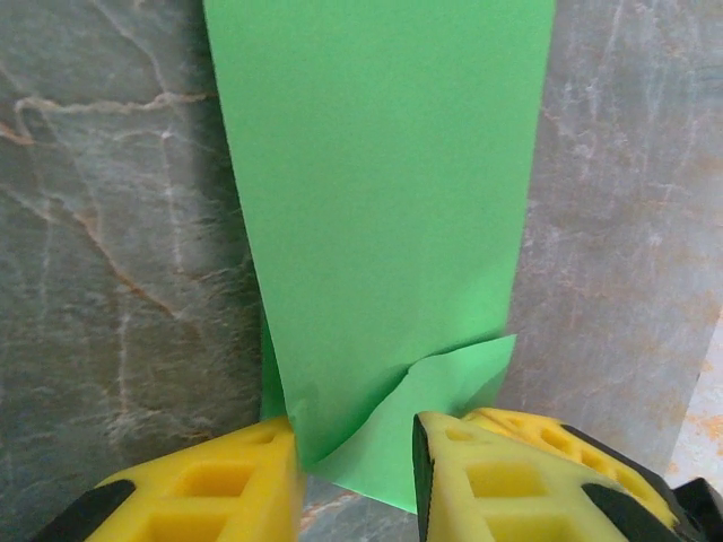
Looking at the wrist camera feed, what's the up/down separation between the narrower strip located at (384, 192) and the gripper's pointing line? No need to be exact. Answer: Moving 0.04 m up aligns it.
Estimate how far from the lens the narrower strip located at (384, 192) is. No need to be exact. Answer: It's about 0.10 m away.
